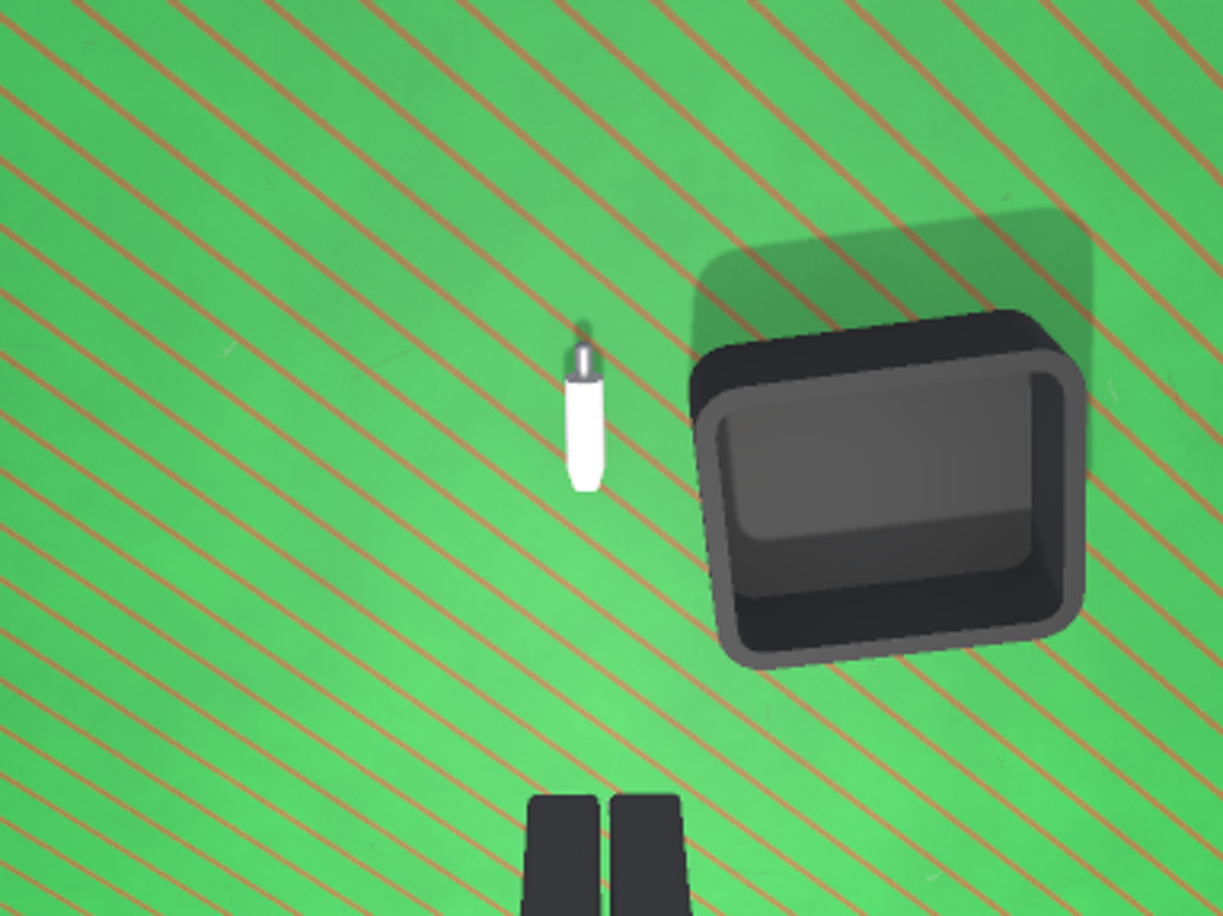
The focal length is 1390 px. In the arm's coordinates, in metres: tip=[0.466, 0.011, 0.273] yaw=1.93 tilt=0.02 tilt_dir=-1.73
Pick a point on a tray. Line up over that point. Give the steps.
Tray: pixel (892, 489)
Spot straight below the gripper: (610, 252)
Offset right in the picture: about 0.090 m
Offset up in the picture: about -0.079 m
Picture right, in the arm's axes = (cos(yaw), sin(yaw)) = (cos(1.93), sin(1.93)) = (-0.352, 0.936)
Picture up, in the arm's axes = (-sin(yaw), cos(yaw)) = (-0.936, -0.352)
Move = offset right * picture right + offset up * picture up = 0.090 * (-0.352, 0.936) + (-0.079) * (-0.936, -0.352) = (0.042, 0.112) m
Target = tip + move = (0.466, 0.011) + (0.042, 0.112) = (0.508, 0.123) m
Length of the move = sqrt(0.042^2 + 0.112^2) = 0.120 m
Lined up before the move (within 0.02 m)? 0.120 >= 0.02, so no
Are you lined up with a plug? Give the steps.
Plug: pixel (585, 419)
Spot straight below the gripper: (610, 252)
Offset right in the picture: about -0.008 m
Offset up in the picture: about -0.049 m
Picture right, in the arm's axes = (cos(yaw), sin(yaw)) = (cos(1.93), sin(1.93)) = (-0.352, 0.936)
Picture up, in the arm's axes = (-sin(yaw), cos(yaw)) = (-0.936, -0.352)
Move = offset right * picture right + offset up * picture up = -0.008 * (-0.352, 0.936) + (-0.049) * (-0.936, -0.352) = (0.049, 0.010) m
Target = tip + move = (0.466, 0.011) + (0.049, 0.010) = (0.515, 0.021) m
Length of the move = sqrt(0.049^2 + 0.010^2) = 0.050 m
Lined up (within 0.02 m)? 0.050 >= 0.02, so no
